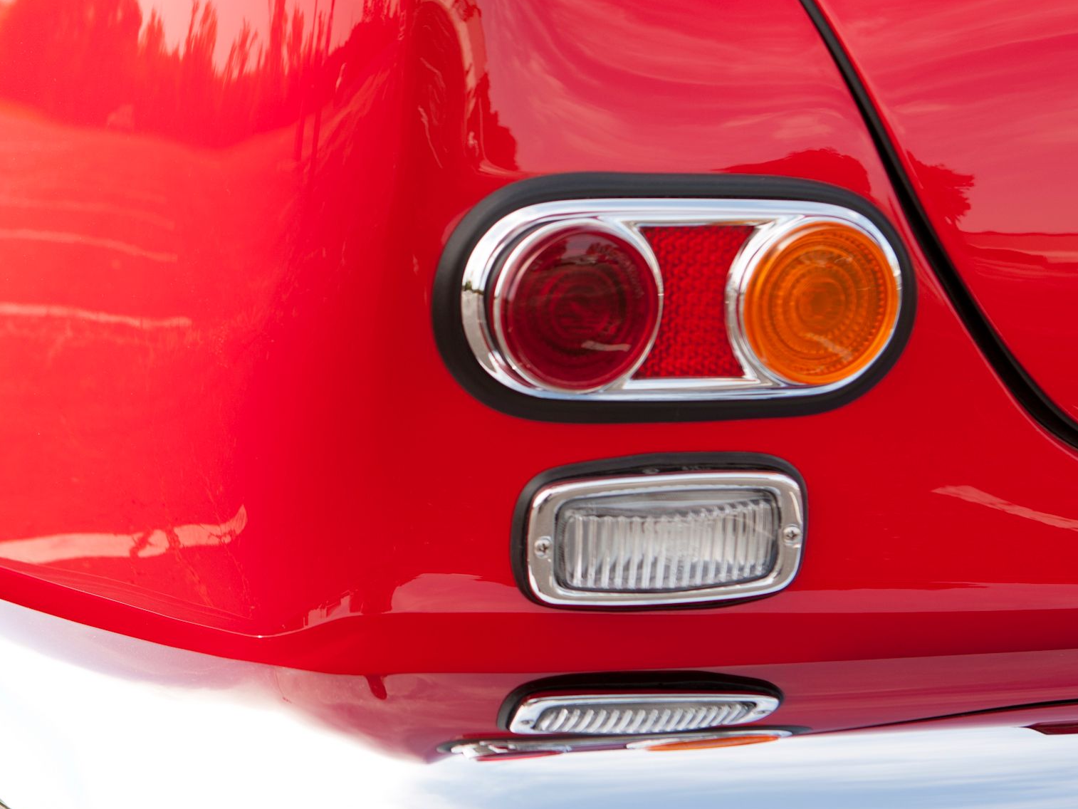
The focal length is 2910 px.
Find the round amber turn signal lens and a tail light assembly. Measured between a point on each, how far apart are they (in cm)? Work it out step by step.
Round amber turn signal lens: at (820, 305), depth ≈ 128.6 cm
Tail light assembly: at (671, 298), depth ≈ 128.0 cm
Gap across the image ≈ 6.7 cm
Depth gap = 128.6 − 128.0 = 0.6 cm
Straight-line distance = √(gap across the image² + depth gap²) = √(6.7² + 0.6²) = 6.7 cm
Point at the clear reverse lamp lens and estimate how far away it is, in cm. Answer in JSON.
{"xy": [664, 537], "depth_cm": 129.6}
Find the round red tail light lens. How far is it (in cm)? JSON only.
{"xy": [577, 307], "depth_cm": 127.3}
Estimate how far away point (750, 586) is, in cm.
130.8
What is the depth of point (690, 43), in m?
1.285
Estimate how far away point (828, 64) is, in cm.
129.2
